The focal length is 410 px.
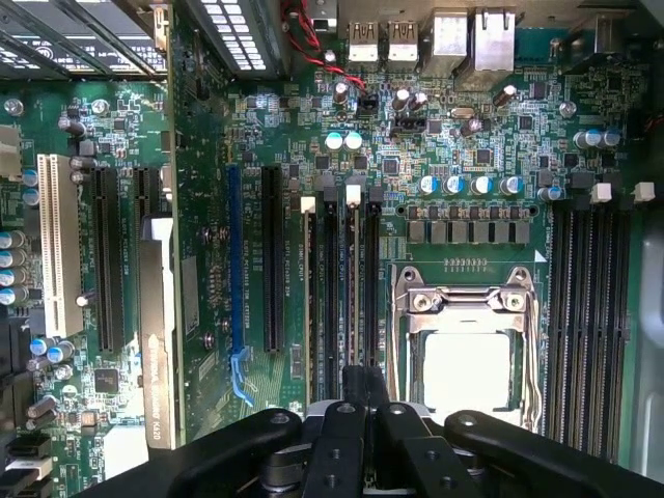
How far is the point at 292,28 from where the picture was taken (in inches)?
6.86

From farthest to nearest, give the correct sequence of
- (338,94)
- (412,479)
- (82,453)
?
(82,453), (338,94), (412,479)

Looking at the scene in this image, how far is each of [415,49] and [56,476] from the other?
0.277 m

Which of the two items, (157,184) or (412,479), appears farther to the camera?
(157,184)

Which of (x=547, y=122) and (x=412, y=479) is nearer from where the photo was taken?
(x=412, y=479)

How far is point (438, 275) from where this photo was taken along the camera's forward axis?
0.671 ft

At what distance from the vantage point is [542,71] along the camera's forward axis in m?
0.198

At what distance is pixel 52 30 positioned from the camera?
150mm

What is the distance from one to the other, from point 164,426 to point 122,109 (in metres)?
0.150

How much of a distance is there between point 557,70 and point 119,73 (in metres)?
0.211

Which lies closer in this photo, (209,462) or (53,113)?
(209,462)

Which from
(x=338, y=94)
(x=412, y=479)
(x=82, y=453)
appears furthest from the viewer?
(x=82, y=453)

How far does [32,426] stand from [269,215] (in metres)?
0.156

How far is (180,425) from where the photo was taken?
13.7 cm

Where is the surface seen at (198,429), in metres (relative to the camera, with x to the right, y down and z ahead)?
(-0.049, 0.065, 0.151)

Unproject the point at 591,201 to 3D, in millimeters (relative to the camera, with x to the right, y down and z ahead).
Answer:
(121, -24, 188)

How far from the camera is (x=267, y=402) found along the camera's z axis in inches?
8.26

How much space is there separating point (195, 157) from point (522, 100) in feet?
0.518

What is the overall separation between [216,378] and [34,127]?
152mm

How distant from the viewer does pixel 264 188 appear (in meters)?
0.198

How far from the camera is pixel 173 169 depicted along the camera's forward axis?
129 mm

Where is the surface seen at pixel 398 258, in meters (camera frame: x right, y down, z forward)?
(0.034, 0.003, 0.204)

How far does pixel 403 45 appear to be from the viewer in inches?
7.14
